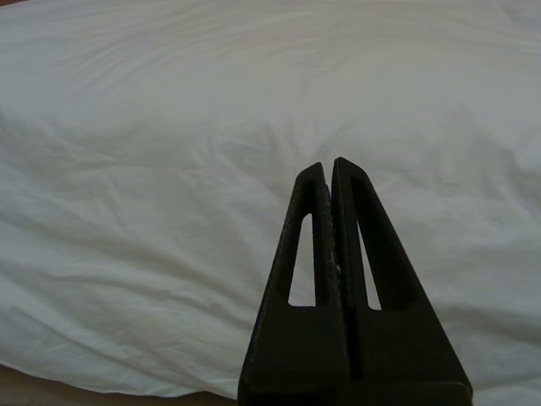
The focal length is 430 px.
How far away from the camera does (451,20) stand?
69.6cm

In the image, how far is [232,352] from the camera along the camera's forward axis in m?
0.544

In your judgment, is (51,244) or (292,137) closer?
(292,137)

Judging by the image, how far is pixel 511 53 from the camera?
1.783 ft

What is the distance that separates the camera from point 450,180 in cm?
44.7

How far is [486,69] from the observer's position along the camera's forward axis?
0.497m

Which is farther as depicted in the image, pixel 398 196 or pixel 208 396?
pixel 208 396

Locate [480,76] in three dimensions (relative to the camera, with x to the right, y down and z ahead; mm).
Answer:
(247, -149, 486)

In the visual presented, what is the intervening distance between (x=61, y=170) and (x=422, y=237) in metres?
0.429

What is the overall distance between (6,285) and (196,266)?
0.856ft

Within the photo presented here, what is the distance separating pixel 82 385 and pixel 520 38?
805 millimetres

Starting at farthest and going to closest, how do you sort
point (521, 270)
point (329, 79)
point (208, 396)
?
point (208, 396) > point (329, 79) > point (521, 270)

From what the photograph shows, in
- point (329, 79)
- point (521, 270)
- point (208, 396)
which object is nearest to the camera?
point (521, 270)

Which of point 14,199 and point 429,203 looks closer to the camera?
point 429,203

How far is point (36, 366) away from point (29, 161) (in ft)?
0.942

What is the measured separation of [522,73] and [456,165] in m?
0.159

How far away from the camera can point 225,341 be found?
54.2 centimetres

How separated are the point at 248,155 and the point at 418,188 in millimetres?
190

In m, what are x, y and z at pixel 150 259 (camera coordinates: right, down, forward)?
(-0.142, 0.067, 0.523)

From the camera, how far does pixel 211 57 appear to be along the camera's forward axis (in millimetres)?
575

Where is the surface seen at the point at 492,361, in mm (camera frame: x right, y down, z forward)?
(247, 176, 464)

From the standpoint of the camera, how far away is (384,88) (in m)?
0.489

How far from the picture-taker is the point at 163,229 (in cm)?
51.0
